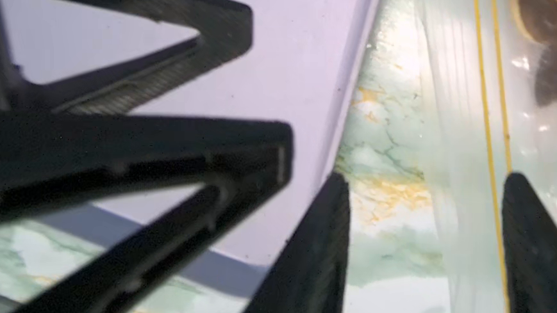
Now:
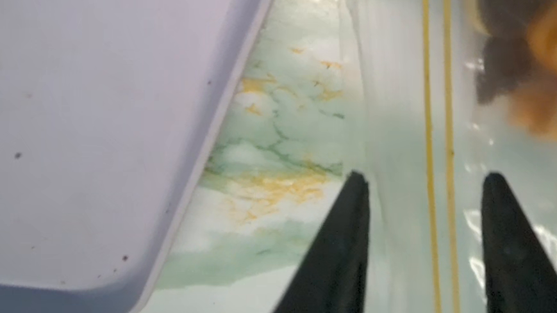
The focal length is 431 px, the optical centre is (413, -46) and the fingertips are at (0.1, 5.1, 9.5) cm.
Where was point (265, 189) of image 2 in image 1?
[384, 192]
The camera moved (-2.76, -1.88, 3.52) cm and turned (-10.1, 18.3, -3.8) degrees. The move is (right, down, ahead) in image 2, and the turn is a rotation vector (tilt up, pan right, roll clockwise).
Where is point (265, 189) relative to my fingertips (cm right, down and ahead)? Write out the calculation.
Match in image 1: (384, 192)
Lens distortion: small
With the camera's turn undone = (384, 192) rotated by (10.1, -18.3, 3.8) degrees = (232, 108)
Shift in y = 108 − 189 = -81 px
Pixels from centre = 108 − (-46) = 154 px
Depth = (focal length × move down − pixels from centre × move ahead) ÷ shift = (431 × (-1.88) − 154 × 3.52) ÷ (-81) = (-810.28 − 542.08) ÷ (-81) = -1352.36 ÷ (-81) = 16.7 cm
Right of the camera ≈ -5.8 cm
Down from the camera ≈ 8.6 cm
From the fingertips = (right, down, depth) − fingertips = (-5.8, 8.6, 16.7) − (0.1, 5.1, 9.5) = (-5.9, 3.5, 7.2) cm
If I closed now, would that point be between the fingertips? no
